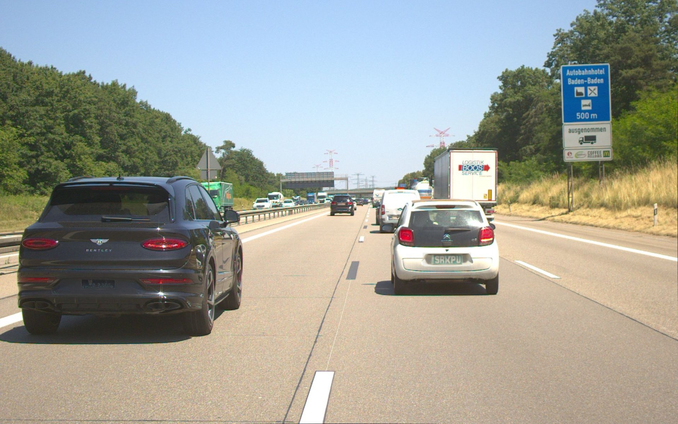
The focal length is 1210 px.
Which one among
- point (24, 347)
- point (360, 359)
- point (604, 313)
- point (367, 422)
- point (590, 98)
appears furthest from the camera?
point (590, 98)

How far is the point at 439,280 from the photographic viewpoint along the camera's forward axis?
16.9 metres

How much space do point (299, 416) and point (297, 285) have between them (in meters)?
11.5

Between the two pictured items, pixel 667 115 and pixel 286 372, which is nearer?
pixel 286 372

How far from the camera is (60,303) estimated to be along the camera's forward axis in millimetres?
10222

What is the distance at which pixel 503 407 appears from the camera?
27.8 feet

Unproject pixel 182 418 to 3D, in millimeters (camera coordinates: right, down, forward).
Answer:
(-1039, 1404, 8134)

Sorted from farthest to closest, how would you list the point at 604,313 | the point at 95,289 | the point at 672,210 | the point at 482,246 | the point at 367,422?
the point at 672,210
the point at 482,246
the point at 604,313
the point at 95,289
the point at 367,422

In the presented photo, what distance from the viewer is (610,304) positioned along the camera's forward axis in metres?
16.4

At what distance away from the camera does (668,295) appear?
57.8 ft

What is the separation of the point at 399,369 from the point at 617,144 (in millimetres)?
67163

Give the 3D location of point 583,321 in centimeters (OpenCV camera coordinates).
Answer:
(289, 132, 1417)

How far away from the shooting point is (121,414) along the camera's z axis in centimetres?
829

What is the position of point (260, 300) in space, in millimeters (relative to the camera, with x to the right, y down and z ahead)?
(-1076, 1296, 16957)

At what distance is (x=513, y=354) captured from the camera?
37.3ft

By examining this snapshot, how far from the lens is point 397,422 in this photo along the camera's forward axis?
7.98 meters

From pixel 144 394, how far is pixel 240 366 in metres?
1.57

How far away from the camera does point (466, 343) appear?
1218cm

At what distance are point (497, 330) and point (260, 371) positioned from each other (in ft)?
12.7

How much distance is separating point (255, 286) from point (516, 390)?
10.6 metres

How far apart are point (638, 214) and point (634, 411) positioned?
1896 inches

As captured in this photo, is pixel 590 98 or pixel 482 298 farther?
pixel 590 98
